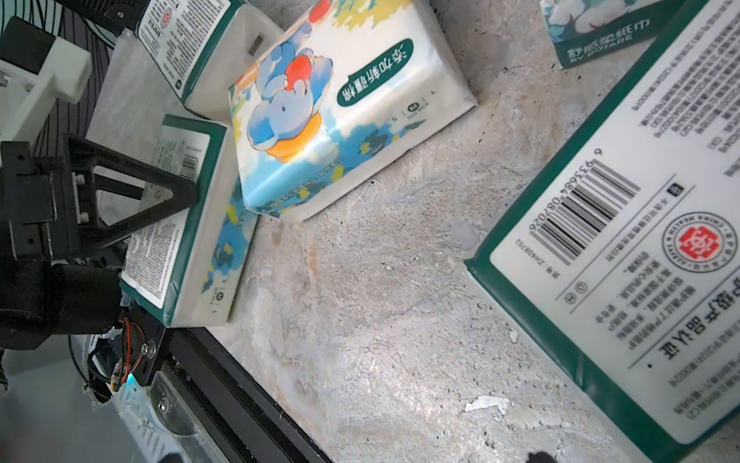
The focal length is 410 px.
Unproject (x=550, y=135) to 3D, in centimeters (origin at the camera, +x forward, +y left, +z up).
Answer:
(21.7, -9.1, 4.5)

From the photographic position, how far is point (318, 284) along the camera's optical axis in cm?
28.0

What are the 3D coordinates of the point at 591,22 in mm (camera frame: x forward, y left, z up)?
(184, -94, 84)

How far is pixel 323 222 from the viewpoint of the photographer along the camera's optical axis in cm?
28.8

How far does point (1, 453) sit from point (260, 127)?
627mm

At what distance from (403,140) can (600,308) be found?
13.7 centimetres

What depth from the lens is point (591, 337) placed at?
0.14m

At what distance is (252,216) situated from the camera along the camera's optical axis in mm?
316

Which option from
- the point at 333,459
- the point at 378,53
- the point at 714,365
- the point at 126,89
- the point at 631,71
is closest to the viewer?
the point at 714,365

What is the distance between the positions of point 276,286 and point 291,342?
0.136 feet

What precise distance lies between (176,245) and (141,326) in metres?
0.13

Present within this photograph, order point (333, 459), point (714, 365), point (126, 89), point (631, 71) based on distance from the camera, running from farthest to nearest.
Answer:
1. point (126, 89)
2. point (333, 459)
3. point (631, 71)
4. point (714, 365)

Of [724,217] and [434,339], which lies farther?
[434,339]

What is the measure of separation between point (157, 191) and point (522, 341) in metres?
0.26

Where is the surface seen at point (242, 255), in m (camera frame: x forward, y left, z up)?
(0.317, 0.102, -0.018)

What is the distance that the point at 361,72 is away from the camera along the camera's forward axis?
8.46 inches

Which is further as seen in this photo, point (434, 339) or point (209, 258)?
point (209, 258)

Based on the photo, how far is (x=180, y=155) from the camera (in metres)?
0.30

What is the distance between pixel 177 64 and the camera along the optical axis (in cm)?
32.0

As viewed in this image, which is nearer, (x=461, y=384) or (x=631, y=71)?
(x=631, y=71)

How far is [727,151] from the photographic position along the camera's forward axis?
0.13 m

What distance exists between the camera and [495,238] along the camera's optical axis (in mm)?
162
